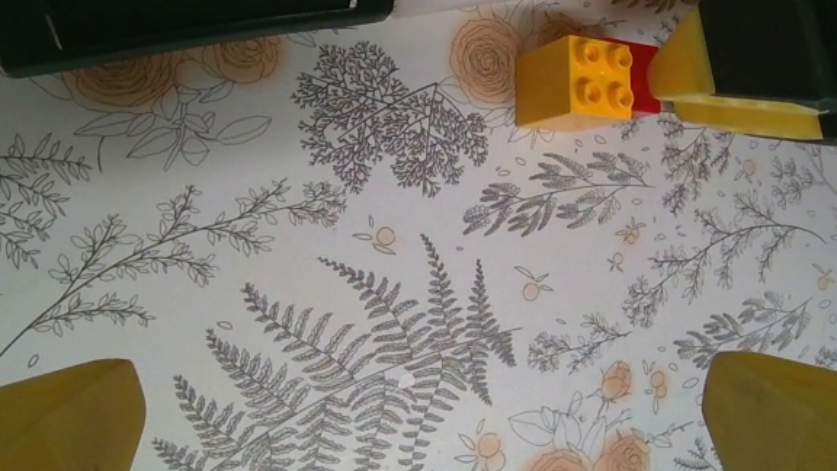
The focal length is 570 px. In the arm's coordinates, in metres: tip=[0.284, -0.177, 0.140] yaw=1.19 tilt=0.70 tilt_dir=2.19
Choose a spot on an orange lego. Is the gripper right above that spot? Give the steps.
Orange lego: at (573, 82)
Spot straight below the gripper: (278, 307)
Offset right in the image: about 0.105 m
Offset up in the image: about 0.084 m
Image right, in the arm's axes = (cos(yaw), sin(yaw)) = (cos(1.19), sin(1.19)) = (0.372, 0.928)
Image up, in the arm's axes = (-sin(yaw), cos(yaw)) = (-0.928, 0.372)
Move = offset right * image right + offset up * image up = 0.105 * (0.372, 0.928) + 0.084 * (-0.928, 0.372) = (-0.039, 0.129) m
Goal = tip + move = (0.284, -0.177) + (-0.039, 0.129) = (0.245, -0.048) m
Distance to move = sqrt((-0.039)^2 + 0.129^2) = 0.135 m
Lined up (within 0.02 m)? 0.135 >= 0.02, so no
